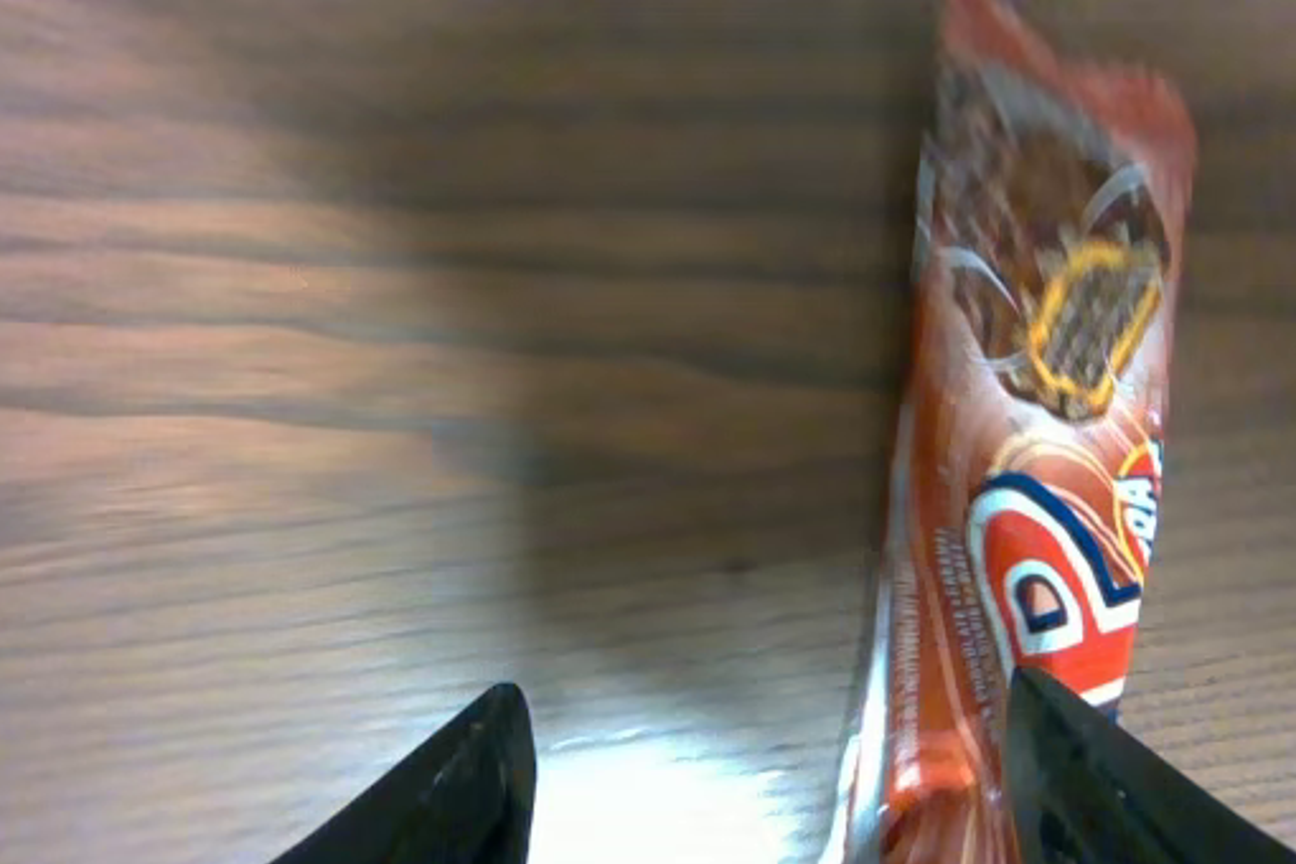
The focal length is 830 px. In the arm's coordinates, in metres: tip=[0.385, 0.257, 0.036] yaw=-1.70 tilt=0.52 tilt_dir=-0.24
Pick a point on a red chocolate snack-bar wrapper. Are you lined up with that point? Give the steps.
Red chocolate snack-bar wrapper: at (1058, 151)
Going straight down, the gripper lands at: (732, 682)
Error right in the picture ≈ 0.048 m
Error up in the picture ≈ 0.085 m
Picture right, in the arm's axes = (cos(yaw), sin(yaw)) = (cos(-1.70), sin(-1.70)) = (-0.129, -0.992)
Picture up, in the arm's axes = (-sin(yaw), cos(yaw)) = (0.992, -0.129)
Move = error right × picture right + error up × picture up = 0.048 × (-0.129, -0.992) + 0.085 × (0.992, -0.129) = (0.078, -0.059) m
Goal = tip + move = (0.385, 0.257) + (0.078, -0.059) = (0.463, 0.198) m
Distance to move = √(0.078² + (-0.059)²) = 0.098 m
Lined up (within 0.02 m)? 0.098 ≥ 0.02, so no
